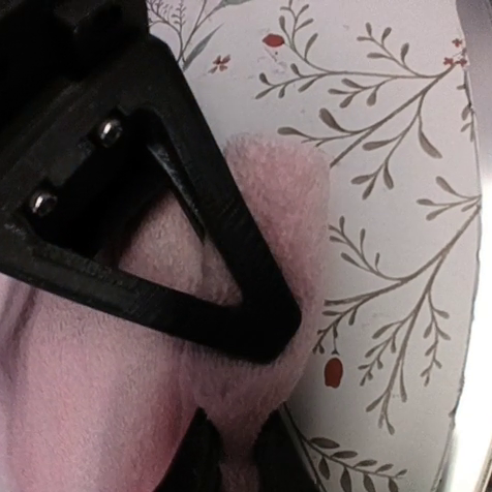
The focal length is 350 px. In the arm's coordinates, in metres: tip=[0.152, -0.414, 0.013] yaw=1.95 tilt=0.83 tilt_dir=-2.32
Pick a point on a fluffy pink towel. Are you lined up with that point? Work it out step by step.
Fluffy pink towel: pixel (87, 398)
Spot straight below the gripper: (237, 421)
Offset right in the picture ≈ -0.058 m
Offset up in the picture ≈ 0.001 m
Picture right, in the arm's axes = (cos(yaw), sin(yaw)) = (cos(1.95), sin(1.95)) = (-0.370, 0.929)
Picture up, in the arm's axes = (-sin(yaw), cos(yaw)) = (-0.929, -0.370)
Move = offset right × picture right + offset up × picture up = -0.058 × (-0.370, 0.929) + 0.001 × (-0.929, -0.370) = (0.021, -0.054) m
New position = tip + move = (0.152, -0.414) + (0.021, -0.054) = (0.173, -0.468) m
Distance to move = √(0.021² + (-0.054)²) = 0.058 m
Lined up (within 0.02 m)? 0.058 ≥ 0.02, so no
